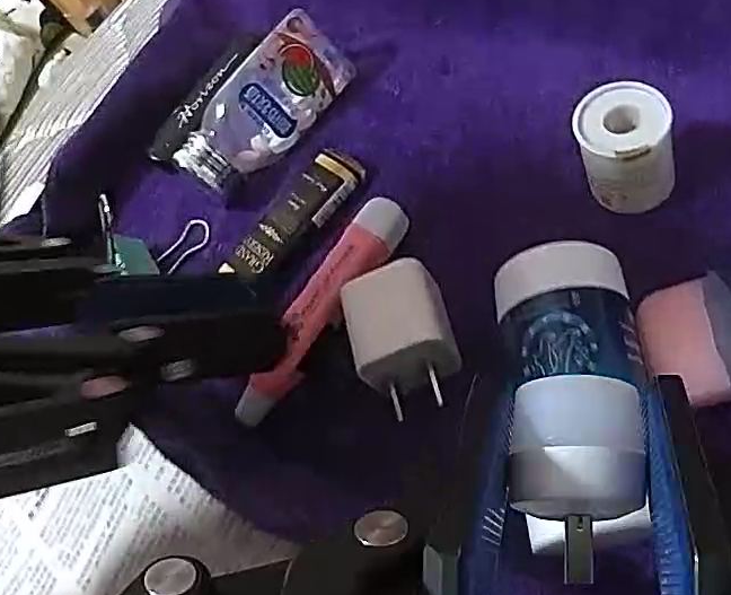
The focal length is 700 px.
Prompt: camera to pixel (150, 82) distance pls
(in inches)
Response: 13.0 in.

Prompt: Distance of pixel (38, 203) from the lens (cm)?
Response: It's roughly 30.9 cm from the lens.

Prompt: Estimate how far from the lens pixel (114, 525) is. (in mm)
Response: Estimated at 247 mm.

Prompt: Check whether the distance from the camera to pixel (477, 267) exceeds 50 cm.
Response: no

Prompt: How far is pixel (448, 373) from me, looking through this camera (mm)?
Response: 199 mm or so.

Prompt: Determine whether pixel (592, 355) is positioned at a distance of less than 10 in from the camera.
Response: yes

